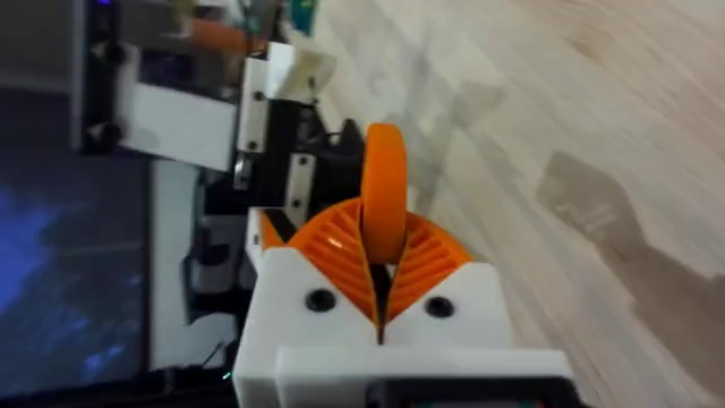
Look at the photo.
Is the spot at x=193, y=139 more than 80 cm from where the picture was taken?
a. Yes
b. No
b.
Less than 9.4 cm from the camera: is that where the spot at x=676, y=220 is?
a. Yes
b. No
b.
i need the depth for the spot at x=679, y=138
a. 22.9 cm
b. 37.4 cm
a.
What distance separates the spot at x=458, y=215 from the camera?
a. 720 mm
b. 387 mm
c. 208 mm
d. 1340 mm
b.
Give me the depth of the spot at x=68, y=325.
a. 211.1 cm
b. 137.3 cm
a.
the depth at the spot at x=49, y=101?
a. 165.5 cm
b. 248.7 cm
b.
